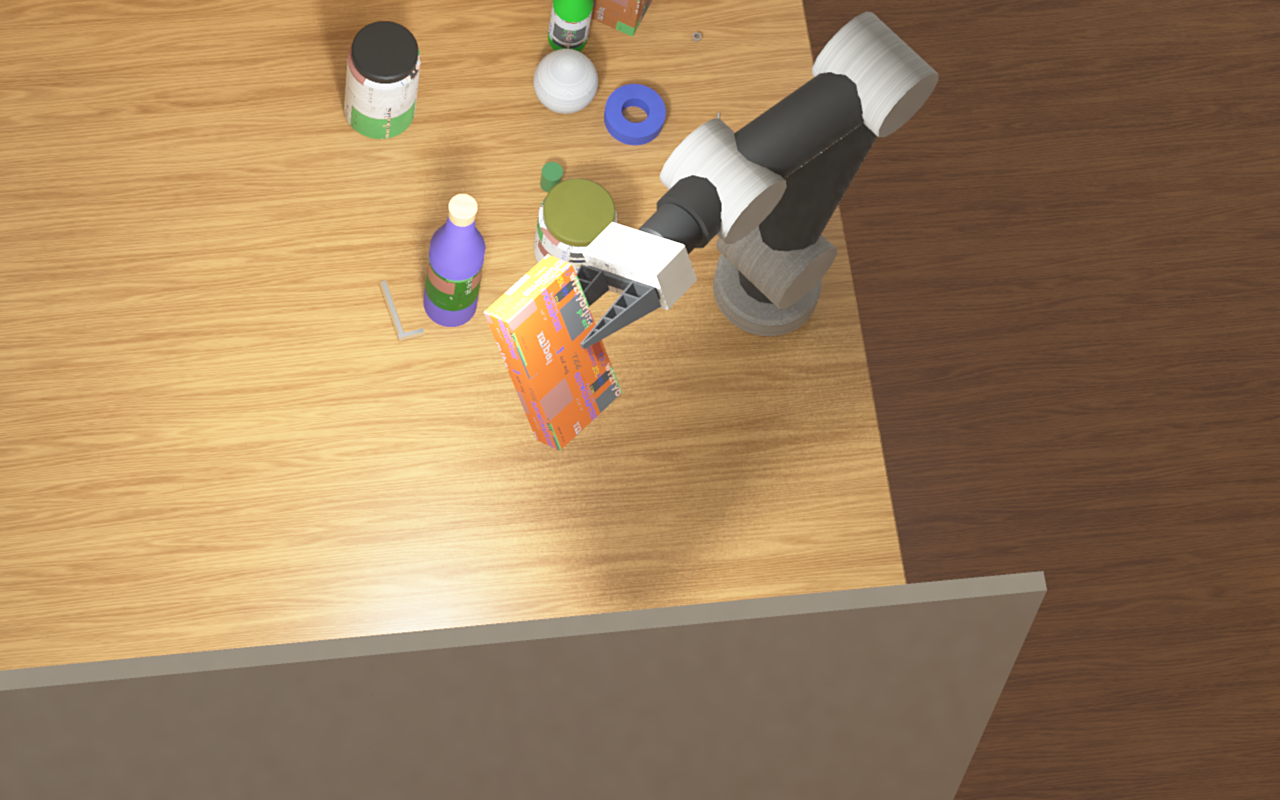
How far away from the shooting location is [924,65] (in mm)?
4893

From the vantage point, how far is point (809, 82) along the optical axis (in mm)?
4907

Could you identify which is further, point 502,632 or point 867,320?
point 867,320

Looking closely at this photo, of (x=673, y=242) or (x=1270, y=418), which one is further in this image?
(x=1270, y=418)

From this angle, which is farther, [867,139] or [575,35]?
[575,35]

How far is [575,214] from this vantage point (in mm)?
5128

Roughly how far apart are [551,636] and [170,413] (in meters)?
0.833

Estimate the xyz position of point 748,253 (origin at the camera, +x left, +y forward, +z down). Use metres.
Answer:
(-0.119, 5.100, -0.160)

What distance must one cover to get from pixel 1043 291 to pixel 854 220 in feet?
0.861

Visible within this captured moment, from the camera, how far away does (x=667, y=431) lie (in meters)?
5.138

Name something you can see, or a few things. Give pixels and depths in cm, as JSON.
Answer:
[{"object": "hex key", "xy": [395, 315], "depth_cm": 515.8}, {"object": "ball", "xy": [565, 81], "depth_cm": 523.5}]

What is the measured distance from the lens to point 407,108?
521.3cm

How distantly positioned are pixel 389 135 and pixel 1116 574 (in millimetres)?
1218

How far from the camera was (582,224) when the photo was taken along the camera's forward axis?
512.3 cm

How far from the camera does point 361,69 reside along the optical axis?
202.18 inches

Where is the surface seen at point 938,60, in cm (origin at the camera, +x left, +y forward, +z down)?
(-39.6, 620.0, -45.1)

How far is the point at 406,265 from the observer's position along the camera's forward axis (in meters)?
5.194

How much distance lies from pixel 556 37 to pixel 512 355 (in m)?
0.680
